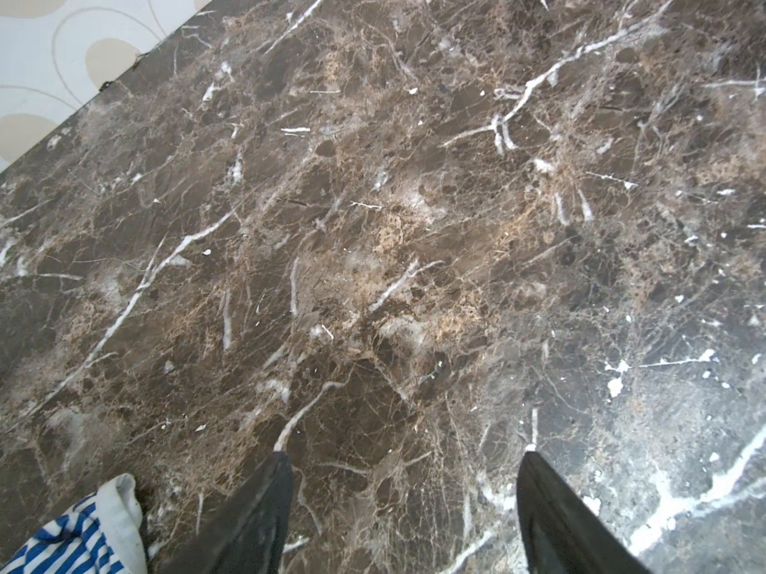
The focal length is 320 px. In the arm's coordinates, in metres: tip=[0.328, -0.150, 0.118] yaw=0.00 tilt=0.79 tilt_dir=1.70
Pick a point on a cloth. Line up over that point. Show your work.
Cloth: pixel (90, 543)
Spot straight below the gripper: (428, 431)
Offset right in the image: about -0.204 m
Offset up in the image: about -0.059 m
Image right, in the arm's axes = (cos(yaw), sin(yaw)) = (cos(0.00), sin(0.00)) = (1.000, 0.000)
Image up, in the arm's axes = (-sin(yaw), cos(yaw)) = (0.000, 1.000)
Move = offset right * image right + offset up * image up = -0.204 * (1.000, 0.000) + (-0.059) * (0.000, 1.000) = (-0.204, -0.059) m
Goal = tip + move = (0.328, -0.150) + (-0.204, -0.059) = (0.124, -0.209) m
Length of the move = sqrt((-0.204)^2 + (-0.059)^2) = 0.212 m
Lined up before the move (within 0.02 m)? 0.212 >= 0.02, so no
